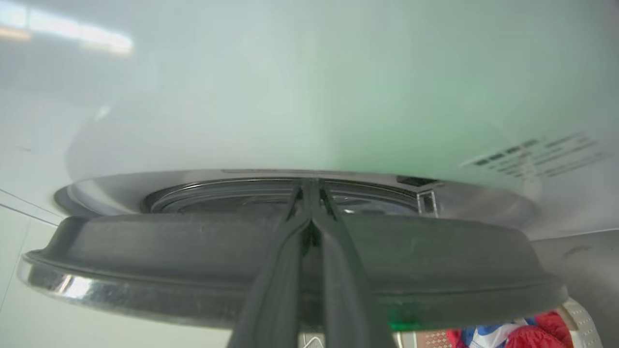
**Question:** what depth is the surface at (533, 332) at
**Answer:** 36.2 centimetres

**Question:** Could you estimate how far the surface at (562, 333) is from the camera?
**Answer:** 33.6 centimetres

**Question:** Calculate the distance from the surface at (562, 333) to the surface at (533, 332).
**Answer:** 3.8 centimetres

